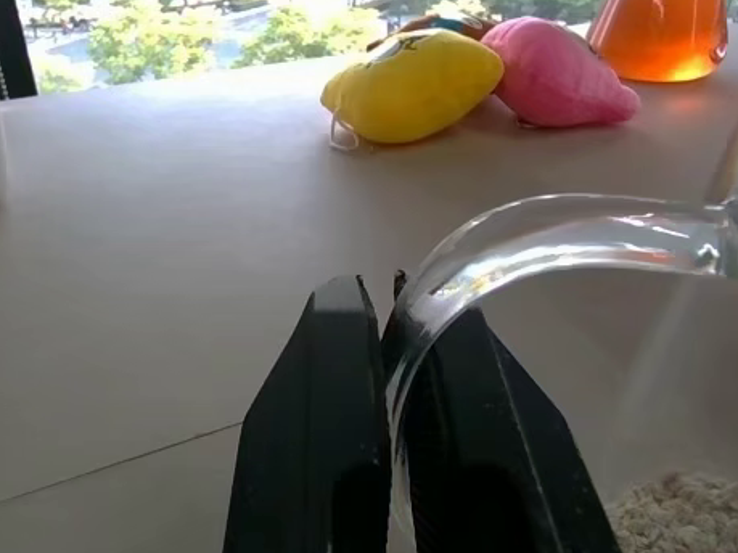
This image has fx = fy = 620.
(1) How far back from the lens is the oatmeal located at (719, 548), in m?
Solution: 0.119 m.
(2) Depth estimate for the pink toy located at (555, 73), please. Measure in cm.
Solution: 34.9 cm.
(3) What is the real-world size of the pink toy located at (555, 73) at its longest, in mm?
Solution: 85 mm.
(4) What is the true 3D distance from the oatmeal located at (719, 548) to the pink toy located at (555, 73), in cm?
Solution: 28.5 cm.
